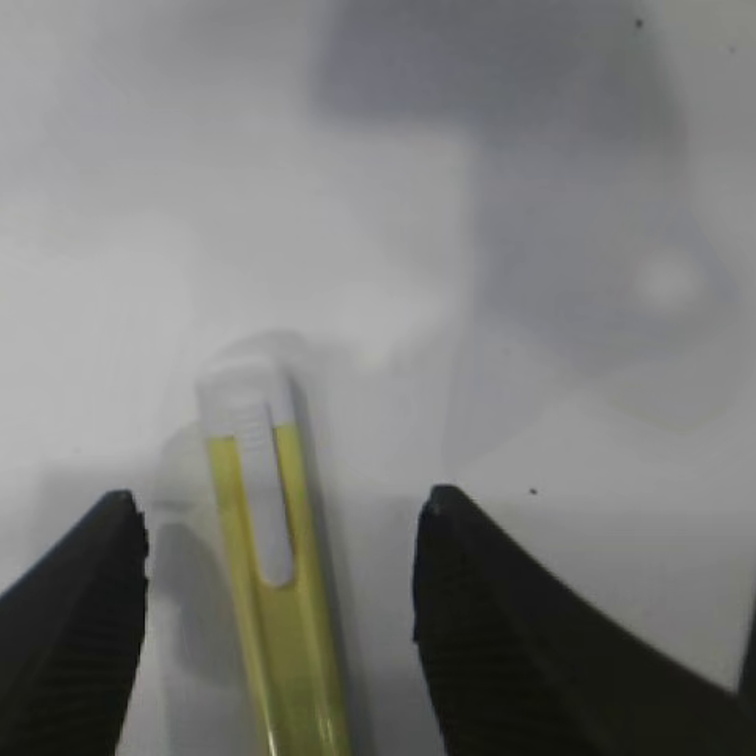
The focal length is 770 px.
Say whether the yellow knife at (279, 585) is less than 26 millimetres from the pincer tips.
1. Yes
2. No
1
